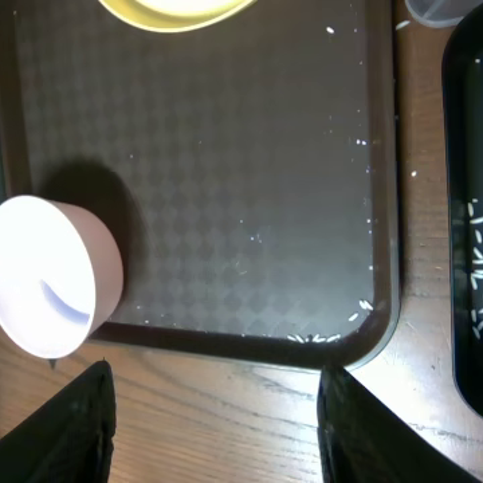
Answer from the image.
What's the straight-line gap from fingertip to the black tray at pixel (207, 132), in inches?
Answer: From the fingertips, the distance to the black tray at pixel (207, 132) comes to 8.5 inches.
